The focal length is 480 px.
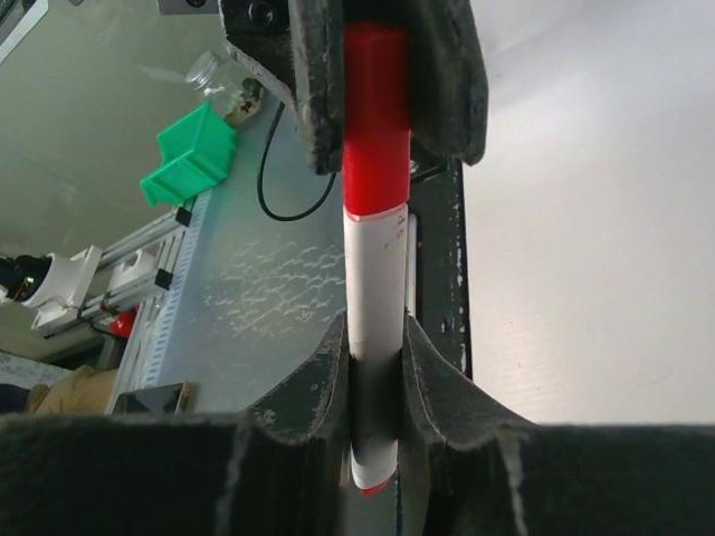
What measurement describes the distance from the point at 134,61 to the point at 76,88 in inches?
7.06

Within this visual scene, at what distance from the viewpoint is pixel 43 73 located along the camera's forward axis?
1.342 meters

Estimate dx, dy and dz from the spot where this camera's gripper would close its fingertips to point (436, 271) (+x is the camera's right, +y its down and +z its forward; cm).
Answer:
(6.8, -1.3, 30.2)

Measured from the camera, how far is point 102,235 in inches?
73.39

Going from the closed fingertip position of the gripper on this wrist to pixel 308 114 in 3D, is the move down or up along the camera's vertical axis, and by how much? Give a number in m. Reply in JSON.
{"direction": "up", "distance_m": 0.040}

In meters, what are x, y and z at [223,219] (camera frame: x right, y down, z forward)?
(-0.209, -0.076, 0.769)

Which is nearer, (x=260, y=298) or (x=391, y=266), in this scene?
(x=391, y=266)

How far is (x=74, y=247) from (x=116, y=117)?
670 mm

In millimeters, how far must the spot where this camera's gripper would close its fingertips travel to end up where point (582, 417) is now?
235

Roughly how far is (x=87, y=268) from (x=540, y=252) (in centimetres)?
88.2

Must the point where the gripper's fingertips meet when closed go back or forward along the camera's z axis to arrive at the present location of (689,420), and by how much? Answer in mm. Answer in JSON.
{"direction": "forward", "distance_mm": 126}

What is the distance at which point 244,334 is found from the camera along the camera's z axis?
0.594 meters

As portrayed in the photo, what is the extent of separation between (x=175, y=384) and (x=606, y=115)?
1.854ft

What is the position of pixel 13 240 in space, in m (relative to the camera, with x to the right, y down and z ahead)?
(-1.280, -0.102, 1.849)

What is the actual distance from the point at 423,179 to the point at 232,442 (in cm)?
50.4

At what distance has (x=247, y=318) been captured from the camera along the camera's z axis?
0.604 meters

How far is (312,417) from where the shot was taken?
0.076 meters

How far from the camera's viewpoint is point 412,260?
1.556 ft

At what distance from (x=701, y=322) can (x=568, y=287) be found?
91mm

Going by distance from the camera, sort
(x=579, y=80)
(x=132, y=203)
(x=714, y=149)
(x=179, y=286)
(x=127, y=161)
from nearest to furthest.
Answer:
(x=714, y=149)
(x=579, y=80)
(x=179, y=286)
(x=127, y=161)
(x=132, y=203)

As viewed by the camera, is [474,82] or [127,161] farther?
[127,161]

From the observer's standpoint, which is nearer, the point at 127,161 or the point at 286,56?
the point at 286,56

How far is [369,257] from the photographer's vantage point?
0.349 feet

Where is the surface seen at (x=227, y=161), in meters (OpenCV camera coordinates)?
(-0.222, -0.182, 0.836)

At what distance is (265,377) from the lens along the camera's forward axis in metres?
0.533

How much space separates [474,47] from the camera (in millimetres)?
67

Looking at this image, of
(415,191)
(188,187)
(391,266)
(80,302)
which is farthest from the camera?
(80,302)
